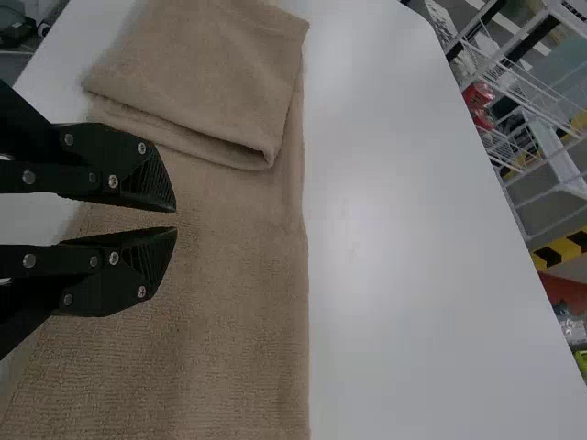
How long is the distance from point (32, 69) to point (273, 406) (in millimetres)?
310

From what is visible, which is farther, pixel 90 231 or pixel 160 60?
pixel 160 60

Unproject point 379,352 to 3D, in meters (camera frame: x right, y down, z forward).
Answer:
(0.068, 0.112, 0.298)

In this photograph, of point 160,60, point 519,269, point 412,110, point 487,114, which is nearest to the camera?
point 160,60

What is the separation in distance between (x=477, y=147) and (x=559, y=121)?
127.2 cm

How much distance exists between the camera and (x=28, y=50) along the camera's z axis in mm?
1218

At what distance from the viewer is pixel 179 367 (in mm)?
221

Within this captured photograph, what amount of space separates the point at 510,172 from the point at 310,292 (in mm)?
2446

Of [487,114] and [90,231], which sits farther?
[487,114]

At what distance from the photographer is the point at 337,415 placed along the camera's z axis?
25.6cm

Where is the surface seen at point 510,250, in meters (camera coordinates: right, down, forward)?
(0.280, 0.043, 0.473)

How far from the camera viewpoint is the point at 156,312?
232 mm

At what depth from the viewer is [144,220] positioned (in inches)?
10.17

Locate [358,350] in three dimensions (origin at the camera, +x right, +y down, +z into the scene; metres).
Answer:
(0.049, 0.107, 0.290)

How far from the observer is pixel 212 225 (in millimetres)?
281

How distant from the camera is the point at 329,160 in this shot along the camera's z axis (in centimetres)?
39.4

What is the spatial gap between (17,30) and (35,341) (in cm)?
142.2

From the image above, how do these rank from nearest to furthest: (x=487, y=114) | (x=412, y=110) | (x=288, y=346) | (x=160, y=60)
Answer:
(x=288, y=346) → (x=160, y=60) → (x=412, y=110) → (x=487, y=114)

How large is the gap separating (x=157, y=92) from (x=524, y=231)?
2300 mm

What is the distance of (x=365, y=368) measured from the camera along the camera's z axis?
0.932 ft

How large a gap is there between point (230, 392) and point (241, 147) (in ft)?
0.673

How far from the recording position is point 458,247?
0.423m
